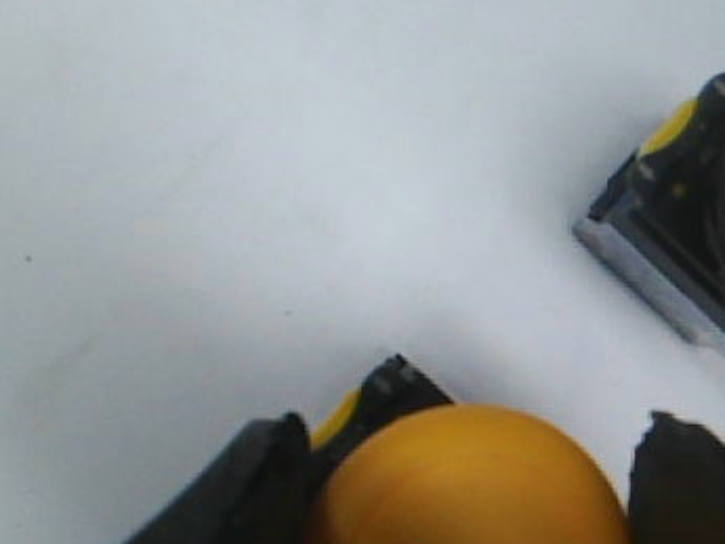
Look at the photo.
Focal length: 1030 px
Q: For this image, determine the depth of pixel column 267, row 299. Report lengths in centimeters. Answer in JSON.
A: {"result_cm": 19.0}
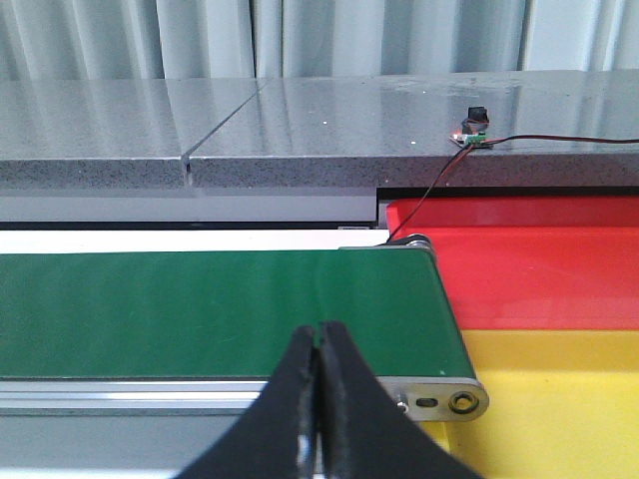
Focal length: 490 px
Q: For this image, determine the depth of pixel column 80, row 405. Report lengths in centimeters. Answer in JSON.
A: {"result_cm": 28.6}
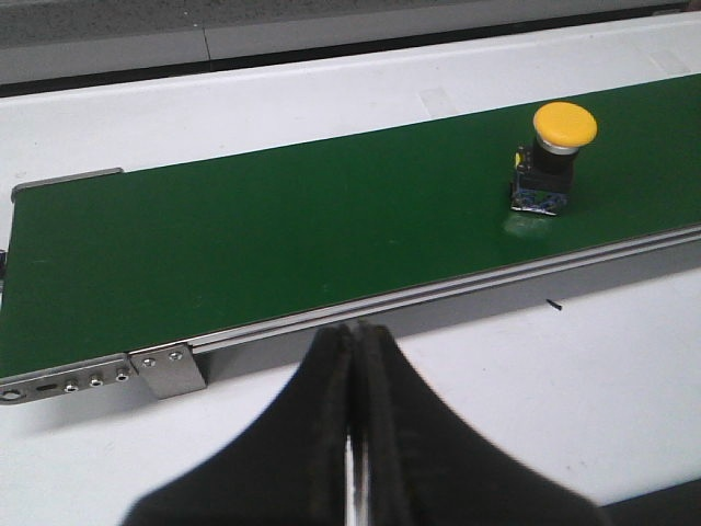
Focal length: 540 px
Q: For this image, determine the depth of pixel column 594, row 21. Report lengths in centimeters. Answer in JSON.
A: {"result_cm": 66.6}
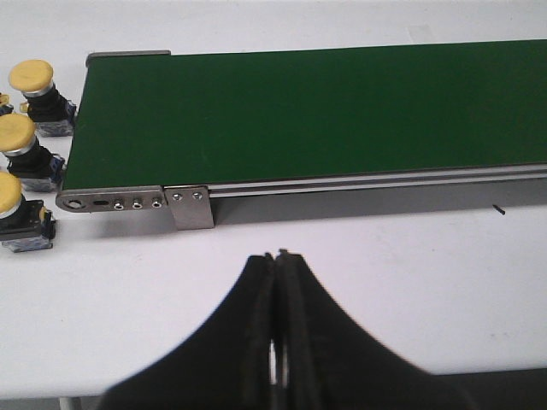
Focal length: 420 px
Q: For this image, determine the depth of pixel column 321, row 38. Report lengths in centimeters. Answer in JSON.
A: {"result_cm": 53.3}
